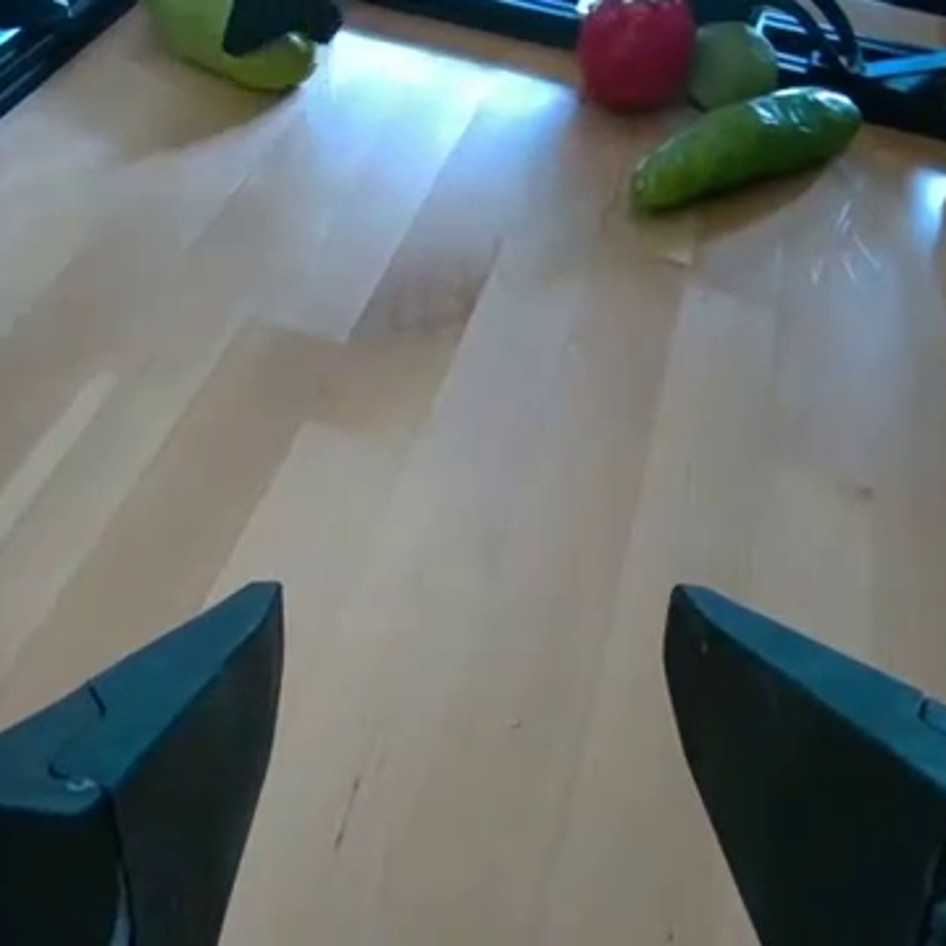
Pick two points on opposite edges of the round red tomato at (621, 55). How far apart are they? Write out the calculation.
True span ≈ 6.4 cm
Endpoints: (579, 55), (689, 55)
Span in the image = 689 − 579 = 110 px
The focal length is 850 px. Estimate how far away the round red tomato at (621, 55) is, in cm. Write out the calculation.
Depth = focal length × true span ÷ span in the image = 850 × 6.4 ÷ 110 = 49.5 cm
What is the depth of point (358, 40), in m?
0.56
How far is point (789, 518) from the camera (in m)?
0.35
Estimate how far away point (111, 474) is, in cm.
33.9
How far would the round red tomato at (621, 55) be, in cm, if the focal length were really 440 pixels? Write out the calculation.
Depth = focal length × true span ÷ span in the image = 440 × 6.4 ÷ 110 = 25.6 cm
